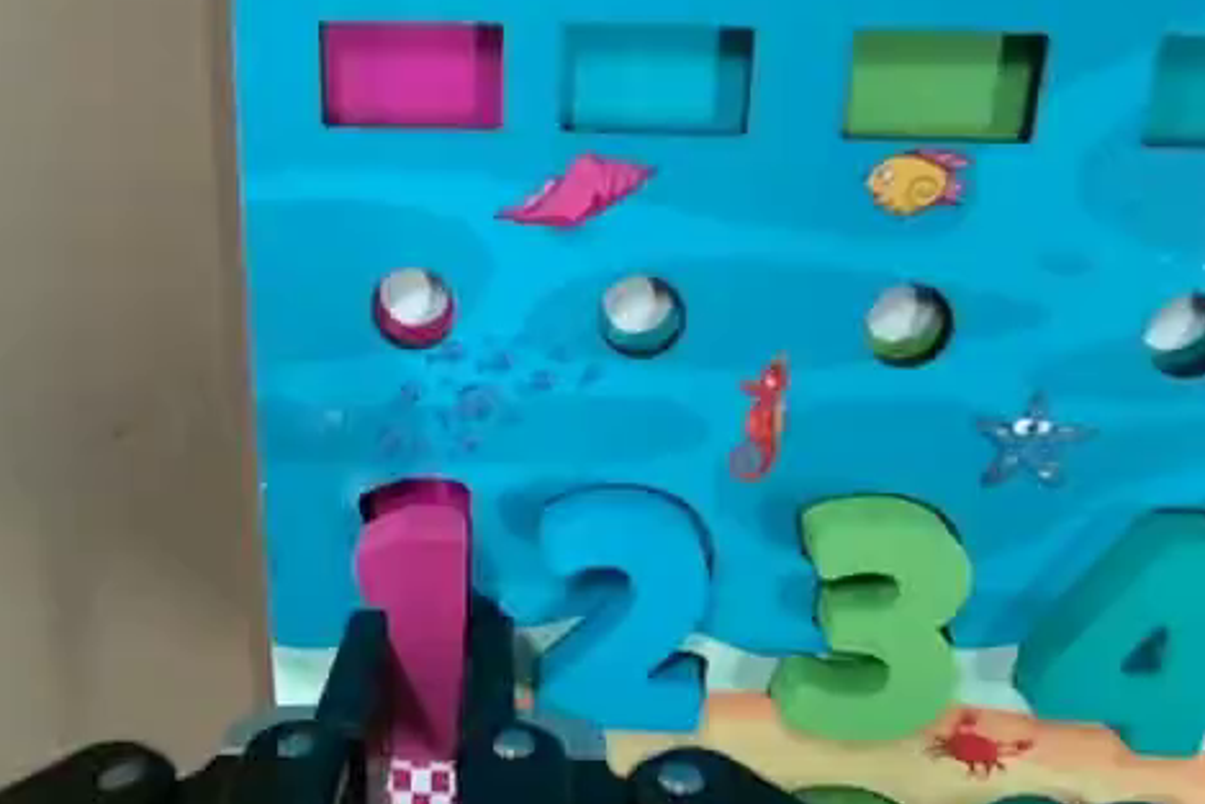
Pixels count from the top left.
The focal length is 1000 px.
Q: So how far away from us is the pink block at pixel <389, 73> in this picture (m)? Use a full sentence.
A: Relative to the camera, the pink block at pixel <389, 73> sits at a depth of 0.136 m.
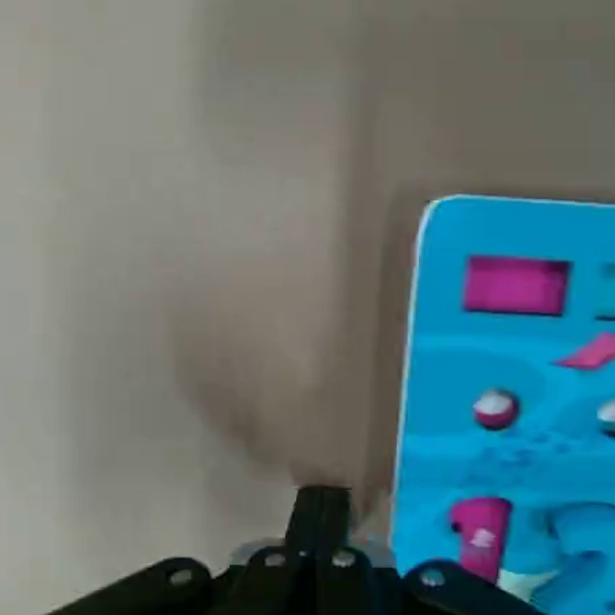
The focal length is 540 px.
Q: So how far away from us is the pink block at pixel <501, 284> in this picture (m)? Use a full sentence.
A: Relative to the camera, the pink block at pixel <501, 284> sits at a depth of 0.133 m.
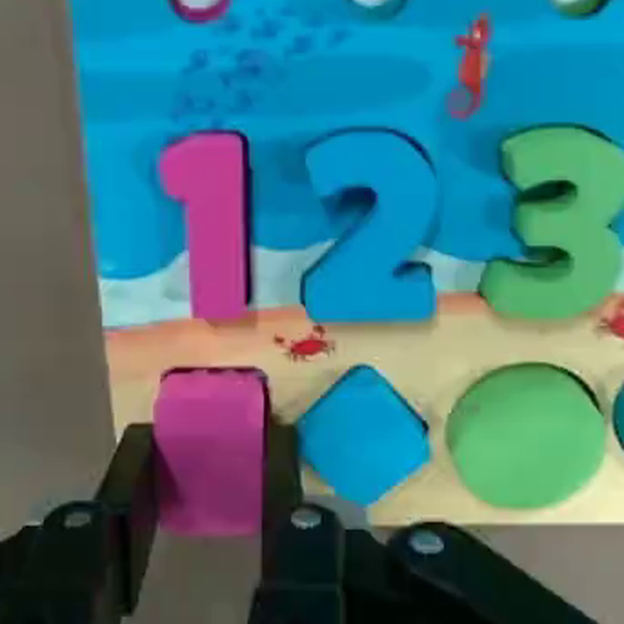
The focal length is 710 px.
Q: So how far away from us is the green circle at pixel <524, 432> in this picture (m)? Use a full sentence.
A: Relative to the camera, the green circle at pixel <524, 432> sits at a depth of 0.150 m.
